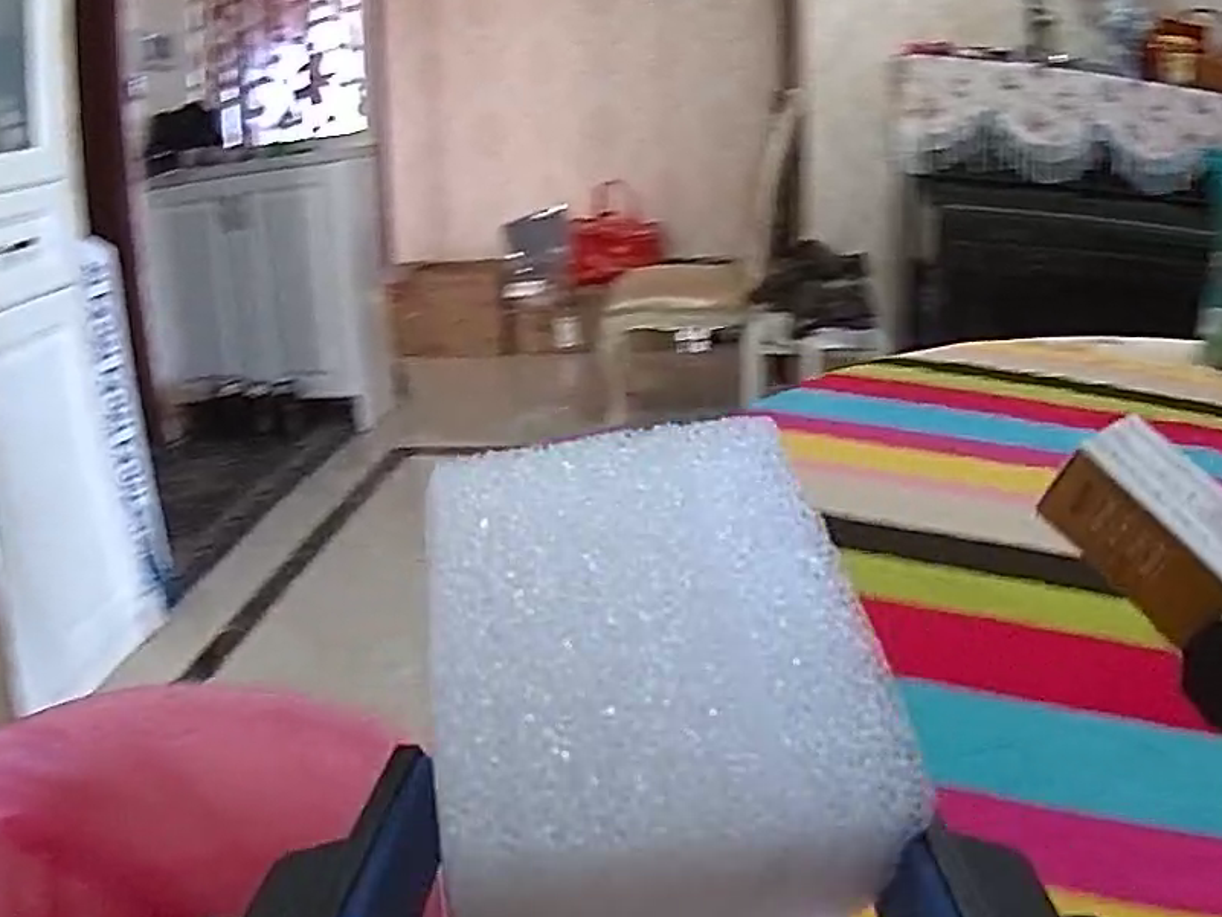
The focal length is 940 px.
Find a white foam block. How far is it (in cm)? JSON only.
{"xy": [675, 752], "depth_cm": 9.1}
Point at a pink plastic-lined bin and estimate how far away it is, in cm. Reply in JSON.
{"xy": [64, 841], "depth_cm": 27.7}
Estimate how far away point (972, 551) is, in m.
0.478
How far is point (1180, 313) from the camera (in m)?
2.135
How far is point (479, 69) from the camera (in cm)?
374.5
